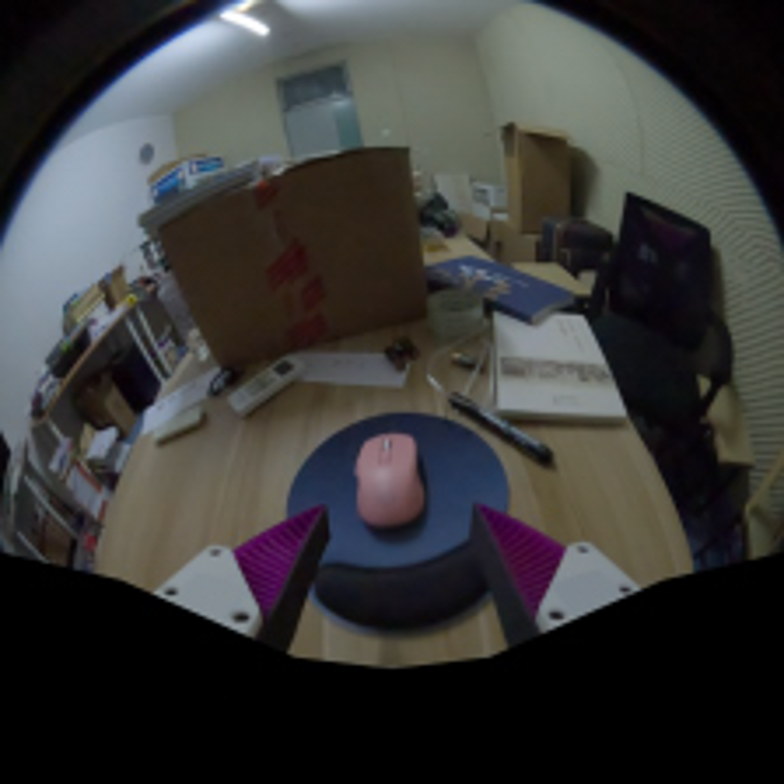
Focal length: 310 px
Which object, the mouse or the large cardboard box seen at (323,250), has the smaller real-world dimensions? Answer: mouse
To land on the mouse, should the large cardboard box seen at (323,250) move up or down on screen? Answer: down
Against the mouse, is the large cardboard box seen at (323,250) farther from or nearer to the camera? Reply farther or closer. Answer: farther
